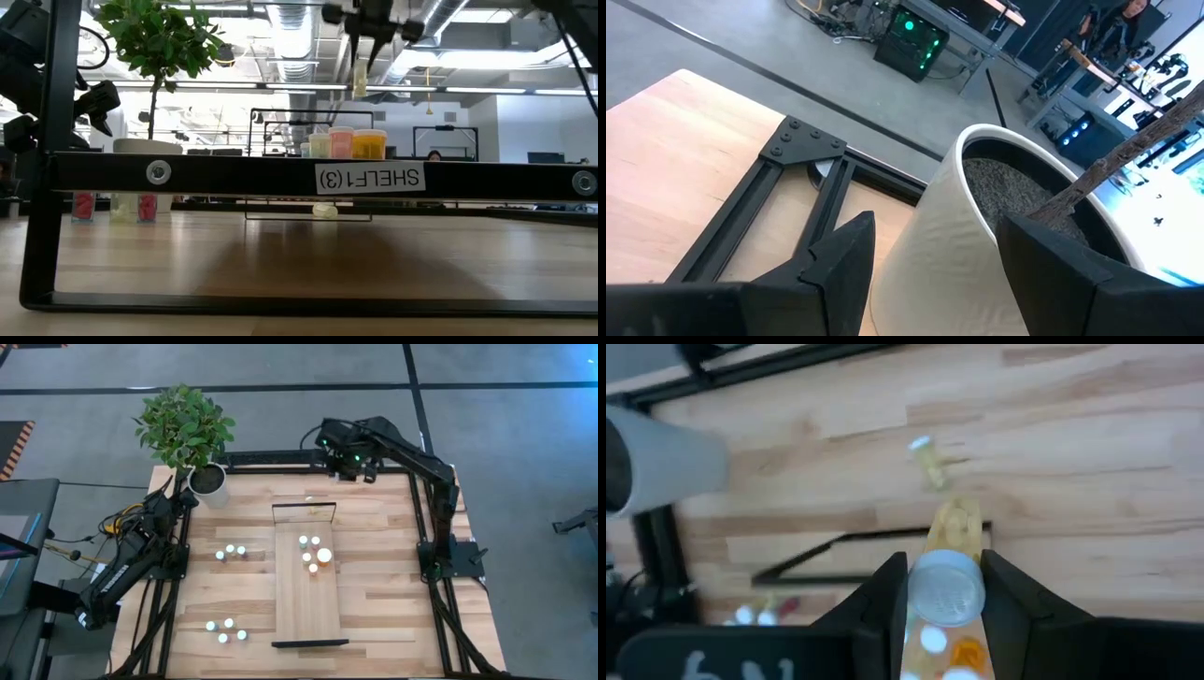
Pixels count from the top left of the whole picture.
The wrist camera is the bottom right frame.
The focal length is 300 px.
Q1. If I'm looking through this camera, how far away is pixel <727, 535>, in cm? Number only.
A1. 49.0

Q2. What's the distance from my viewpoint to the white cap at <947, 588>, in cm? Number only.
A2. 9.2

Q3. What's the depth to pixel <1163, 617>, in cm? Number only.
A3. 33.5

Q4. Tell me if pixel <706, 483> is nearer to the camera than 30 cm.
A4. no

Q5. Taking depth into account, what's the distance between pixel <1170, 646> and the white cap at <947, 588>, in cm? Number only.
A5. 6.0

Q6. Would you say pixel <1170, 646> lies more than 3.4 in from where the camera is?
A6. no

